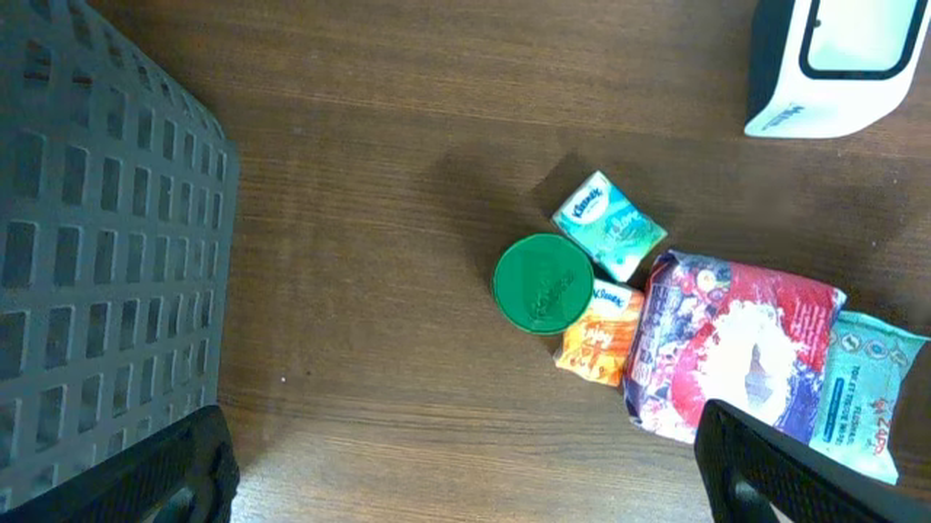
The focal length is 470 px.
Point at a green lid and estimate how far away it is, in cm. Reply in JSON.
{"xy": [544, 276], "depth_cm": 31.0}
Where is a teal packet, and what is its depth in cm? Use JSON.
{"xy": [600, 218], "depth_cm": 36.0}
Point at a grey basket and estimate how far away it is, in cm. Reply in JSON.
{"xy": [121, 160], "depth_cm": 25.0}
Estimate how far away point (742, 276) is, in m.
0.331
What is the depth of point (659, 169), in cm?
39.0
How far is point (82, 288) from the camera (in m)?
0.230
